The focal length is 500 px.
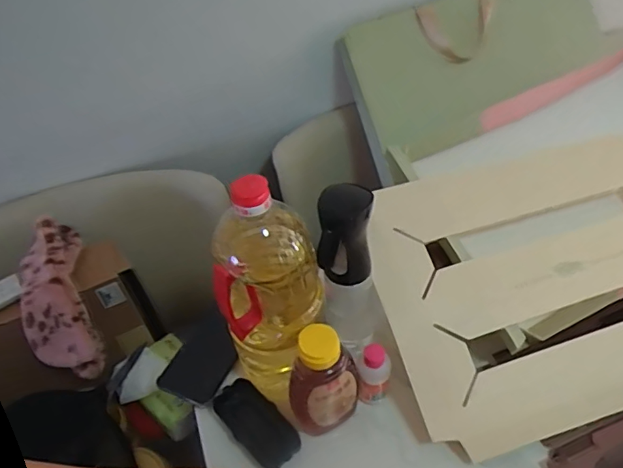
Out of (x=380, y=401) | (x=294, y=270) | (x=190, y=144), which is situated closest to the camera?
(x=294, y=270)

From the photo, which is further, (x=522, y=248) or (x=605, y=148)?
(x=605, y=148)

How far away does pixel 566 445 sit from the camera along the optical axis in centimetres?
52.4

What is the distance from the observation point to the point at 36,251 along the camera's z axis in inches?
28.59

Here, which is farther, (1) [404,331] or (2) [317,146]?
(2) [317,146]

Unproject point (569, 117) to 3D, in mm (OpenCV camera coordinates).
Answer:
(367, -166, 713)

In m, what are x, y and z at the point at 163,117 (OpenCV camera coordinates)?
(-0.212, -0.166, 0.719)

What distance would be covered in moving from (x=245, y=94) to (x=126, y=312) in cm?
36.9

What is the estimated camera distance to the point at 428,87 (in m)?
0.768

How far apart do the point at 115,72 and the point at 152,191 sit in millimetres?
256

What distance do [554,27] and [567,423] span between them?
61.8 centimetres

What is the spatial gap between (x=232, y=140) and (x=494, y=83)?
1.421 ft

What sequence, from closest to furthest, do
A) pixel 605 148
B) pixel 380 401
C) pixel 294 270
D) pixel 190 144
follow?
1. pixel 294 270
2. pixel 380 401
3. pixel 605 148
4. pixel 190 144

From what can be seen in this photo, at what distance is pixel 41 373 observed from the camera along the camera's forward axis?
0.684 meters

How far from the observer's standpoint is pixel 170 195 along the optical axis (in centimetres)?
81.9

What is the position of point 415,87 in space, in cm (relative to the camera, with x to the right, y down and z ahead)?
(15.7, -22.1, 76.0)

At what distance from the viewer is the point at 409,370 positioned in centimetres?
55.4

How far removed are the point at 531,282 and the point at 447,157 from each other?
0.231 m

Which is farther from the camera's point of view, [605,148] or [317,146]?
[317,146]

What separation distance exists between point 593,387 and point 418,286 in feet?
0.669

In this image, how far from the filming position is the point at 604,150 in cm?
65.2

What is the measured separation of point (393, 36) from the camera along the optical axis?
0.745 meters

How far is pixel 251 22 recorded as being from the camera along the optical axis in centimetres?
56.9
